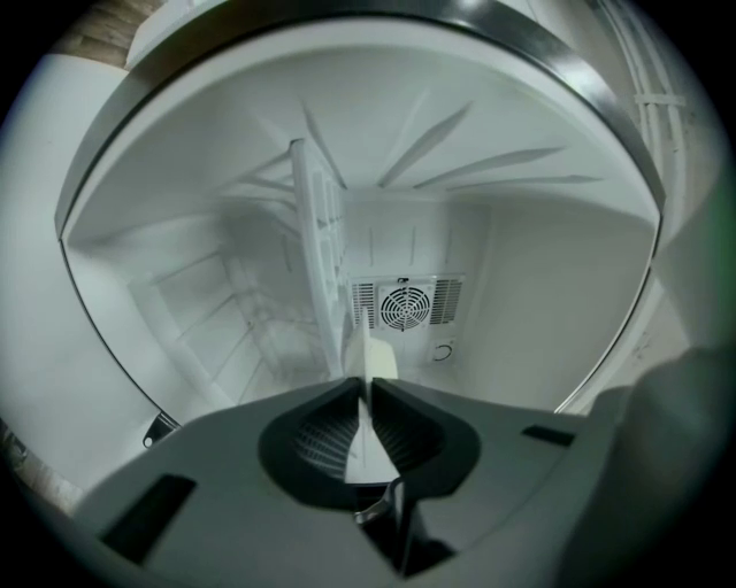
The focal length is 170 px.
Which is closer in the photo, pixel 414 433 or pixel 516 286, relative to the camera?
pixel 414 433

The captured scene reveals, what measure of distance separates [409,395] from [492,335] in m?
0.240

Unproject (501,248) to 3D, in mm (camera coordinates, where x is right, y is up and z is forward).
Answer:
(190, 63, 206)

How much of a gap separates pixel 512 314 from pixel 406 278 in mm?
160

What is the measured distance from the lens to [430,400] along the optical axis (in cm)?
7.0

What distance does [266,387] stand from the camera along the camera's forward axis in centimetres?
25.7

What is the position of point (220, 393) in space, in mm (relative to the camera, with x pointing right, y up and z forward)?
(-177, -121, 153)

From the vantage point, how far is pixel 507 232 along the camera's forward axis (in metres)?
0.190

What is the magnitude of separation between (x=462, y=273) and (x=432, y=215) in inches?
4.17

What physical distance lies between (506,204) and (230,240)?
1.224 feet

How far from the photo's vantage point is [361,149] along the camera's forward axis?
0.204 ft

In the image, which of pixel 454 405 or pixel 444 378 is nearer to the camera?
pixel 454 405

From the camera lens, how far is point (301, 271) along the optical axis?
242 mm

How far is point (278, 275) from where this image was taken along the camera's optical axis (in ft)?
0.792

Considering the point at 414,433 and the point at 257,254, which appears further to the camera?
the point at 257,254

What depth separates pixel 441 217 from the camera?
0.215 meters

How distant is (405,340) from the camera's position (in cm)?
31.1

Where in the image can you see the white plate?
(365, 442)
